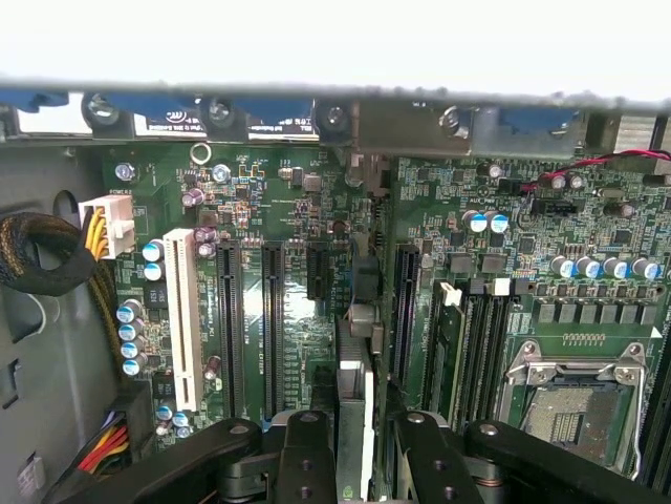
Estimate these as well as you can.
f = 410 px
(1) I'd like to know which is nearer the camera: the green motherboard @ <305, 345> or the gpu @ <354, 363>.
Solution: the gpu
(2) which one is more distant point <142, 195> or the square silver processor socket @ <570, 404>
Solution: the square silver processor socket @ <570, 404>
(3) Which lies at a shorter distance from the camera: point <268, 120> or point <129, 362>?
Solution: point <268, 120>
